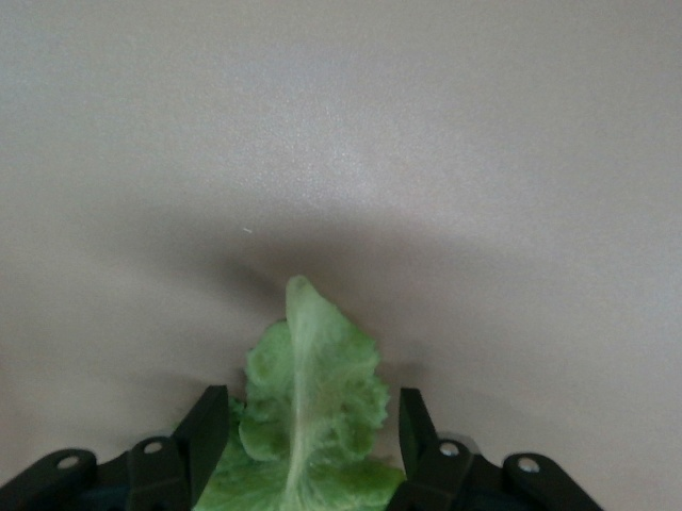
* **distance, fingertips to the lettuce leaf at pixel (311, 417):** 0.7cm.
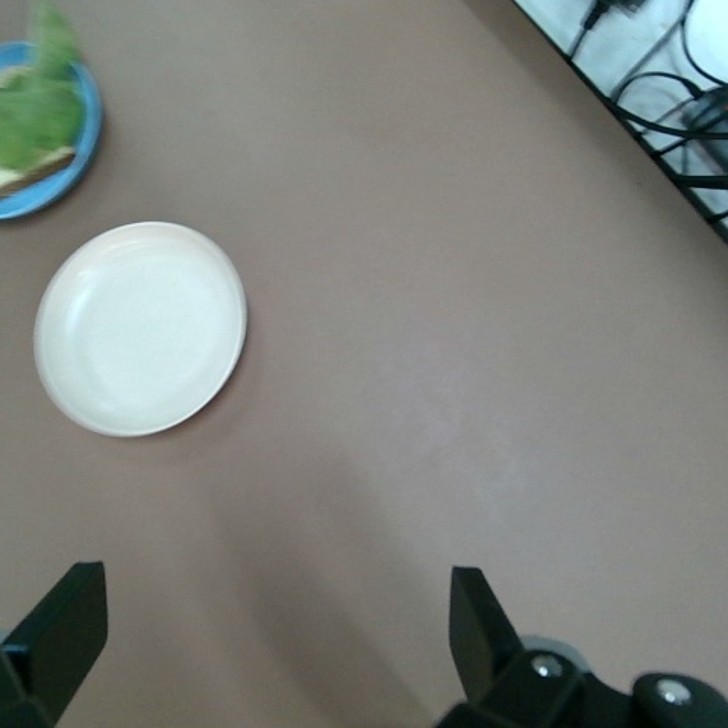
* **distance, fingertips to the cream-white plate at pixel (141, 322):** 42.7cm.
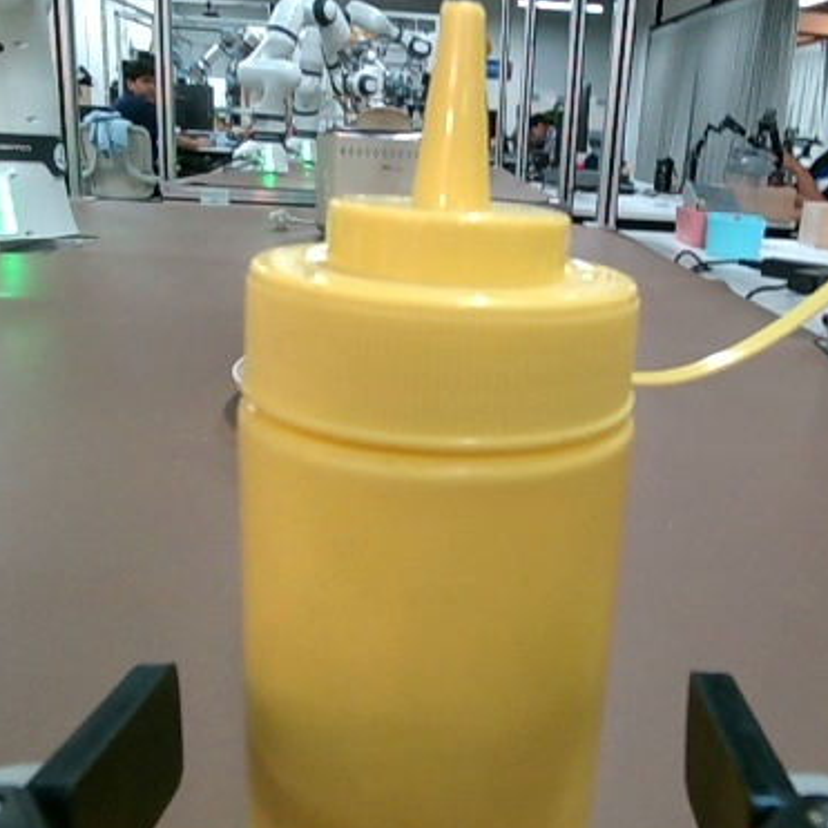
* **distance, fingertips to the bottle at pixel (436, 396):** 7.4cm.
